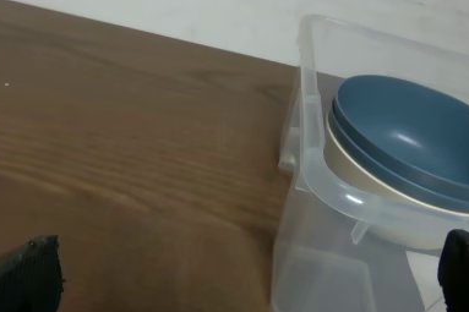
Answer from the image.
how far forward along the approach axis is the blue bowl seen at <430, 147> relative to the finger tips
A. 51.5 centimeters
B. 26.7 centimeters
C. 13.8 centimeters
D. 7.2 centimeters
B.
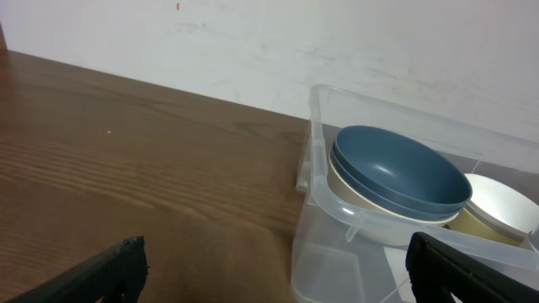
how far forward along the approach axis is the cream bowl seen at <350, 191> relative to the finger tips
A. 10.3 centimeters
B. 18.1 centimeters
B.
